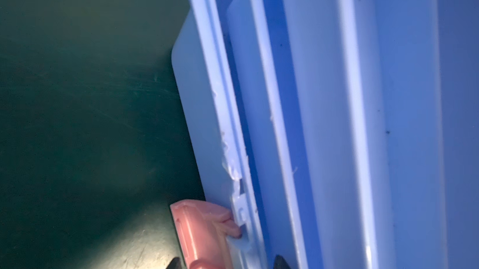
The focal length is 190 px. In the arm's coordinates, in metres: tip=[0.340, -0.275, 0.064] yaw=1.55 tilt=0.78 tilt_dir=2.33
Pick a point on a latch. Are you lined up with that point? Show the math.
Latch: pixel (195, 232)
Spot straight below the gripper: (225, 258)
Gap right in the image ≈ -0.001 m
Gap up in the image ≈ 0.004 m
Image right, in the arm's axes = (cos(yaw), sin(yaw)) = (cos(1.55), sin(1.55)) = (0.021, 1.000)
Image up, in the arm's axes = (-sin(yaw), cos(yaw)) = (-1.000, 0.021)
Move = gap right × image right + gap up × image up = -0.001 × (0.021, 1.000) + 0.004 × (-1.000, 0.021) = (-0.004, -0.001) m
Goal = tip + move = (0.340, -0.275) + (-0.004, -0.001) = (0.336, -0.276) m
Length of the move = √((-0.004)² + (-0.001)²) = 0.004 m
Lined up (within 0.02 m)? 0.004 < 0.02, so yes
